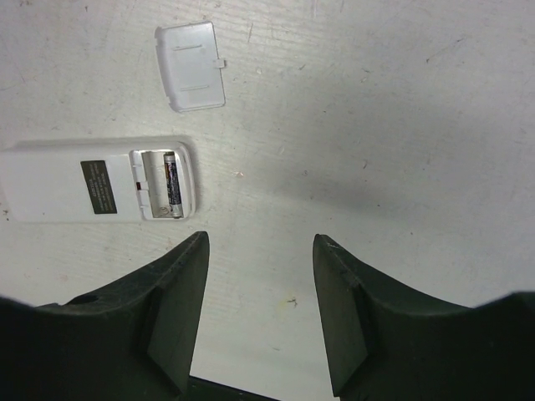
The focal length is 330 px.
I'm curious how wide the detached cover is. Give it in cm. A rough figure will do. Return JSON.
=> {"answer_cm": 4}
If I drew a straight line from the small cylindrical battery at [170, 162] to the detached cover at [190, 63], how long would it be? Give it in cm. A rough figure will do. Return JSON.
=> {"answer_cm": 6}
